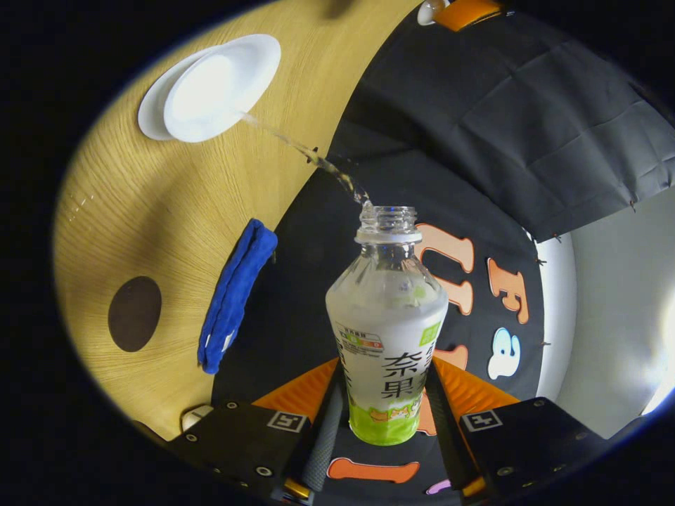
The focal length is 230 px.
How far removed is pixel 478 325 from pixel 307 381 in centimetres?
67.5

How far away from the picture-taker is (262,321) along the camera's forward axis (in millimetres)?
460

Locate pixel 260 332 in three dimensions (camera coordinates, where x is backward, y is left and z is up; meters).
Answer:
(-0.450, 0.177, -0.192)

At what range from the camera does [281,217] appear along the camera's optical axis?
0.561m

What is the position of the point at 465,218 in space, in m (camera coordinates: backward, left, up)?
(-0.734, -0.469, 0.153)

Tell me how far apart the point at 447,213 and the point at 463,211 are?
10.1 cm

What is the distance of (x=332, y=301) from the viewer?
0.304ft

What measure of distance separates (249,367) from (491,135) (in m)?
1.135

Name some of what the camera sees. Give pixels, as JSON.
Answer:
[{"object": "cup", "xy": [216, 88]}]

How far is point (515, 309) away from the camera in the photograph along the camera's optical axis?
0.670m

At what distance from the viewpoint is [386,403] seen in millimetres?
94

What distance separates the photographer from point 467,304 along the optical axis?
586 mm

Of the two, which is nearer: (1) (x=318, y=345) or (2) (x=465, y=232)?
(1) (x=318, y=345)

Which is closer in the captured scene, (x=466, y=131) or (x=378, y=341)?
(x=378, y=341)

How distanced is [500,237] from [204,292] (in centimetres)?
104.0

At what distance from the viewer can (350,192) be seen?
0.635m

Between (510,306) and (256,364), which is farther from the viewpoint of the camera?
(510,306)

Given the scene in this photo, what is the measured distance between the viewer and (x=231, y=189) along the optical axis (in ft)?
0.755
